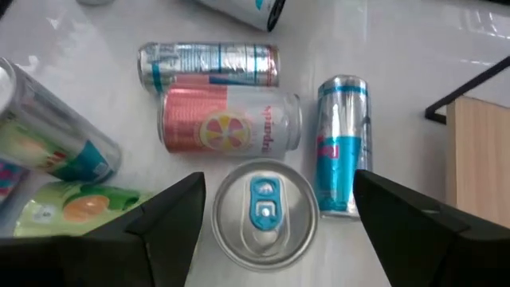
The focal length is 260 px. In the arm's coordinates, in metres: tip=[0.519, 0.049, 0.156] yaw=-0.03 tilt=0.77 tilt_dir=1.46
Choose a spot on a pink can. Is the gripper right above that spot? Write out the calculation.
Pink can: at (231, 122)
Where the gripper would land: (271, 197)
Error right in the image ≈ -0.023 m
Error up in the image ≈ 0.074 m
Image right, in the arm's axes = (cos(yaw), sin(yaw)) = (cos(-0.03), sin(-0.03)) = (1.000, -0.030)
Image up, in the arm's axes = (-sin(yaw), cos(yaw)) = (0.030, 1.000)
Move = error right · image right + error up · image up = -0.023 · (1.000, -0.030) + 0.074 · (0.030, 1.000) = (-0.021, 0.075) m
New position = tip + move = (0.519, 0.049) + (-0.021, 0.075) = (0.498, 0.124) m
Length of the move = √((-0.021)² + 0.075²) = 0.078 m
Lined up (within 0.02 m)? 0.078 ≥ 0.02, so no
